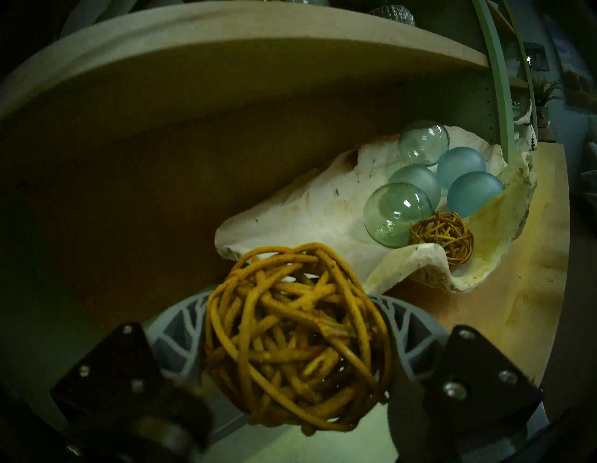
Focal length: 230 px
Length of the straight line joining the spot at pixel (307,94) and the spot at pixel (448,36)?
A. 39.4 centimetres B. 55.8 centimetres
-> A
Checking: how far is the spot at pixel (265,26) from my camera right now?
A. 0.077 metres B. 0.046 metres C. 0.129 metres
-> C
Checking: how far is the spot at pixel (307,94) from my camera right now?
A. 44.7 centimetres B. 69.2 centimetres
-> A
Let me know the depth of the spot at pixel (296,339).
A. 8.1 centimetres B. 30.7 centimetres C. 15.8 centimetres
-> A
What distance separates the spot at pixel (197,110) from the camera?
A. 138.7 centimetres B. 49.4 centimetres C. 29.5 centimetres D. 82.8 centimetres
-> C
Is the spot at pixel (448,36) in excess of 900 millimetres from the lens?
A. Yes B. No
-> B
